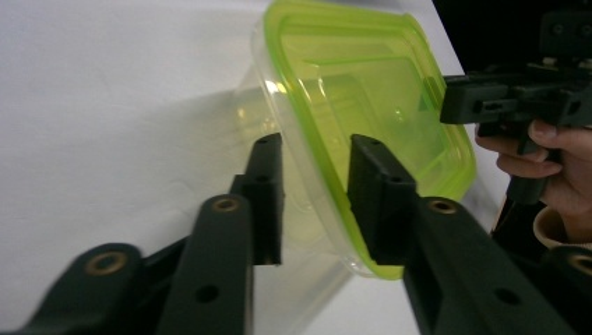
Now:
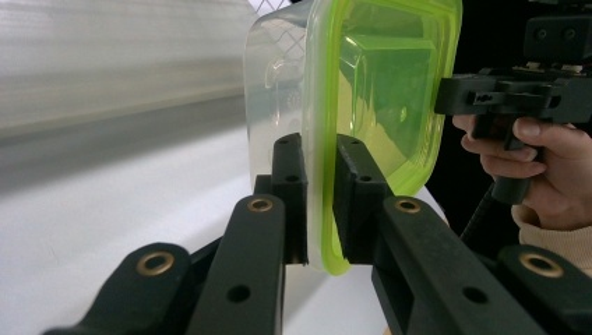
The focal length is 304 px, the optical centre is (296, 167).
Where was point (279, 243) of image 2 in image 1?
on the gripper
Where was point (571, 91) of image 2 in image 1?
moved
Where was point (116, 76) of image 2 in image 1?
out of view
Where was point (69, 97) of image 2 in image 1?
out of view
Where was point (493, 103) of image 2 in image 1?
moved
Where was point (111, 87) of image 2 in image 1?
out of view
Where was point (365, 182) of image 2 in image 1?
on the gripper
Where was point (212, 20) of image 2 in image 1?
out of view
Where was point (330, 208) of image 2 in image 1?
moved
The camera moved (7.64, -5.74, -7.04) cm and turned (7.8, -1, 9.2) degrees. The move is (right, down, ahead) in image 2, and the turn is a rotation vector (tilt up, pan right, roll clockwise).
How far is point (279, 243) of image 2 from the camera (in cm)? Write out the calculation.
In image 1: it moves with the camera, so can't triangulate
Depth by eye ≈ 6.2 cm
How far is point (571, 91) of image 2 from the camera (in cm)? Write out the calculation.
In image 1: it moved, so can't triangulate
Depth by eye ≈ 18.7 cm
